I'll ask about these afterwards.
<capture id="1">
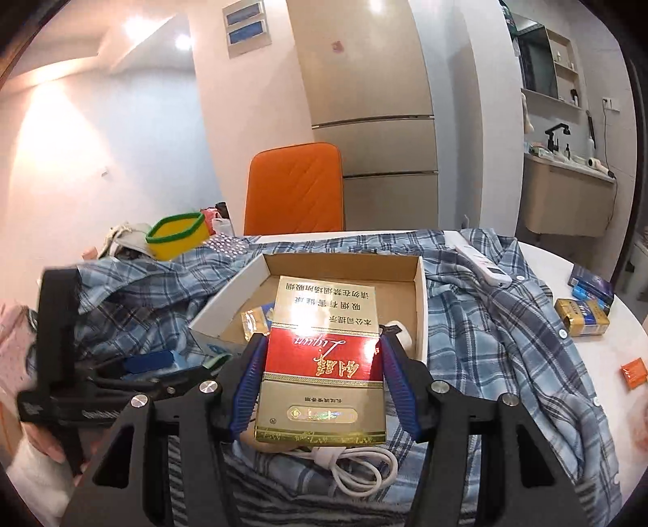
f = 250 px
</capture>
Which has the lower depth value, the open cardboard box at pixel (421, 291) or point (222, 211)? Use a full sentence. Between the open cardboard box at pixel (421, 291) and point (222, 211), the lens is nearest to the open cardboard box at pixel (421, 291).
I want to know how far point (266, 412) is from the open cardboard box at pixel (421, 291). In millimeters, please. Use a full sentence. Taking depth into account, point (266, 412) and the open cardboard box at pixel (421, 291) are 216 mm apart.
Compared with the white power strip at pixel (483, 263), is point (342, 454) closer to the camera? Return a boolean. True
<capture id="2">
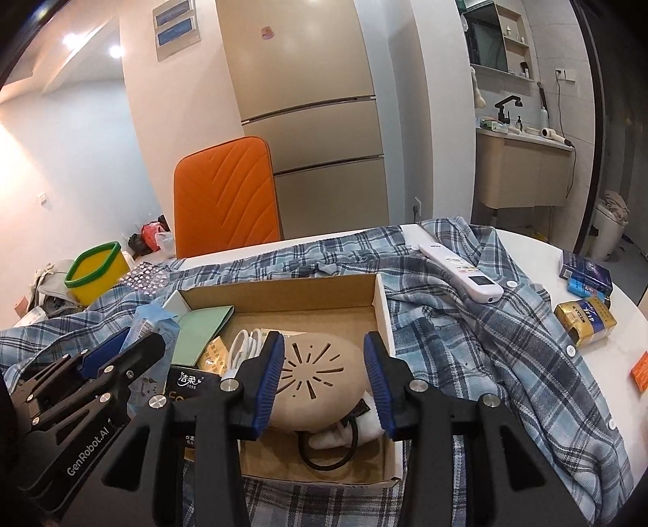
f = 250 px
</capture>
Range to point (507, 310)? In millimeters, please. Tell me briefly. Along the camera's viewing axis, point (507, 310) is 180 mm out.
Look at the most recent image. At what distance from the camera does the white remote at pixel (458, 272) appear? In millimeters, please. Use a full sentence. The camera is separated from the white remote at pixel (458, 272) by 229 mm.
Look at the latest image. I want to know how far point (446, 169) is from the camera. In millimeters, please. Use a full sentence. The estimated depth of point (446, 169) from the camera is 990 mm.
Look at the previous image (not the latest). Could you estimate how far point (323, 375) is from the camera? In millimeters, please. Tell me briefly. The distance from the camera to point (323, 375) is 104 mm.
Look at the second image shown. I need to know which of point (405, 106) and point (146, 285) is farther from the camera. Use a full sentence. In terms of distance to the camera, between point (405, 106) and point (146, 285) the larger belongs to point (405, 106).
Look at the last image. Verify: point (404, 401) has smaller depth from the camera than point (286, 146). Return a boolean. True
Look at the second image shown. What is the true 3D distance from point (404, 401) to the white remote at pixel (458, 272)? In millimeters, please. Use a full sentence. The distance of point (404, 401) from the white remote at pixel (458, 272) is about 194 mm.
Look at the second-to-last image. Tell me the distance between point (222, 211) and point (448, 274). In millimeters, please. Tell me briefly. Point (222, 211) and point (448, 274) sit about 2918 mm from each other.
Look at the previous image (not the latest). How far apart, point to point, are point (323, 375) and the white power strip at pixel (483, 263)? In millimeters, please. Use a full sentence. Taking depth into account, point (323, 375) and the white power strip at pixel (483, 263) are 287 mm apart.
